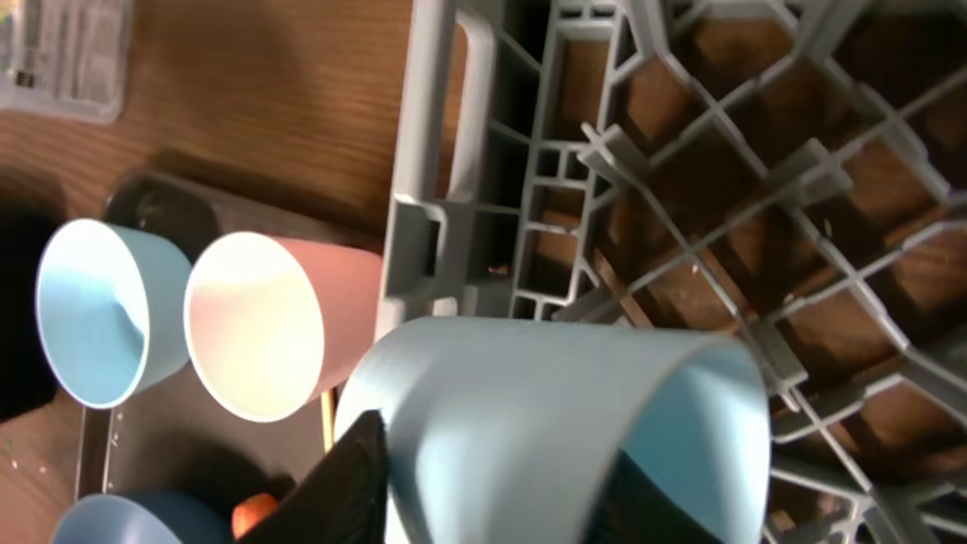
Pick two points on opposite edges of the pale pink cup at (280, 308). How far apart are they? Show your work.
Actual size ≈ 7.4 cm
Edges: (264, 420), (290, 240)
Size in pixels = √((290 - 264)² + (420 - 240)²) = 182 px
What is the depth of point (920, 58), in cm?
16.9
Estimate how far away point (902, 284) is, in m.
0.175
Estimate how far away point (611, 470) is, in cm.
7.1
